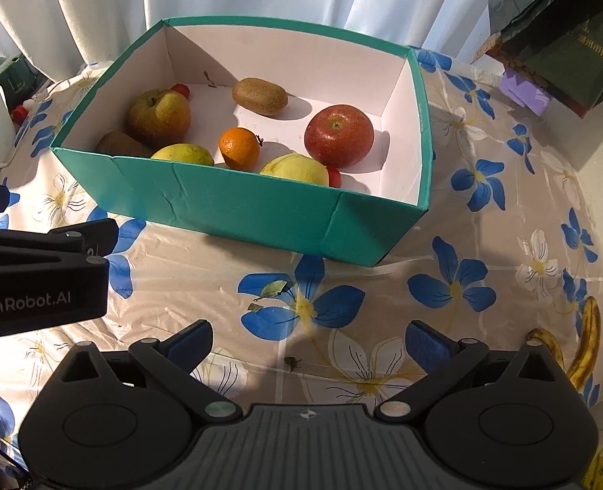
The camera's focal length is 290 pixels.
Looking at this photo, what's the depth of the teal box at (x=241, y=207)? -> Somewhere near 19.5 centimeters.
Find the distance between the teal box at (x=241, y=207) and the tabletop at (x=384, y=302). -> Estimated: 14.6 centimeters.
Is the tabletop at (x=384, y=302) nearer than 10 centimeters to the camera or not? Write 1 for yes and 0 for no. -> 0
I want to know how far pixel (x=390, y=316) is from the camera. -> Its depth is about 24.4 centimeters.
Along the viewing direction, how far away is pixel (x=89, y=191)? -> Roughly 21.6 centimeters.
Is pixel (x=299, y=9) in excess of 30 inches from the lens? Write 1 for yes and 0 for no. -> 0
